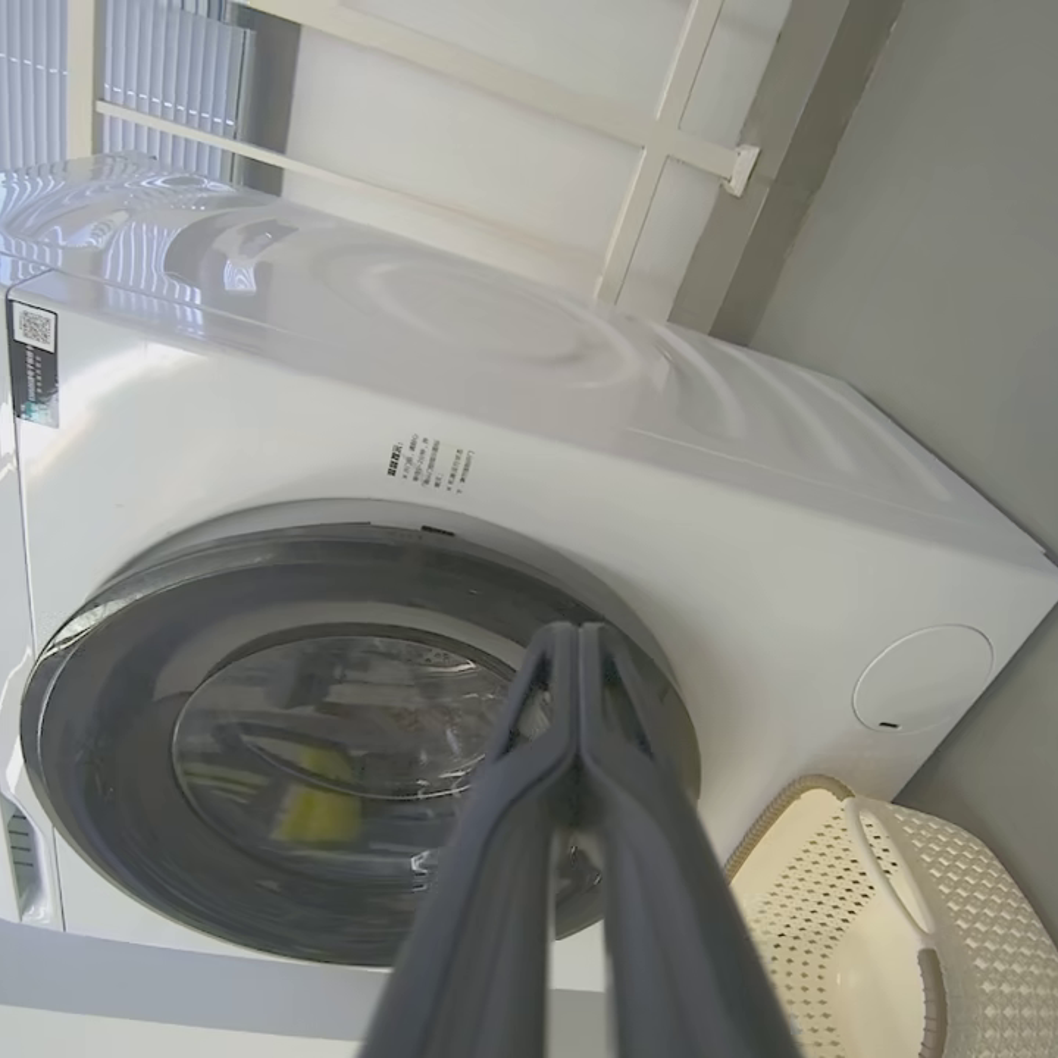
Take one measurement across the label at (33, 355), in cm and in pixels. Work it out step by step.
Actual size ≈ 6.2 cm
Endpoints: (33, 306), (33, 422)
Apparent size = 422 - 306 = 116 px
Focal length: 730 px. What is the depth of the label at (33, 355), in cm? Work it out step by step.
Depth = focal length · actual size / apparent size = 730 · 6.2 / 116 = 39.0 cm
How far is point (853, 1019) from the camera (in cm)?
61.8
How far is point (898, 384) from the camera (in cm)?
78.0
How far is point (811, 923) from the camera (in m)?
0.653
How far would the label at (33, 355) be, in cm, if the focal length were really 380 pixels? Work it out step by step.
Depth = focal length · actual size / apparent size = 380 · 6.2 / 116 = 20.3 cm
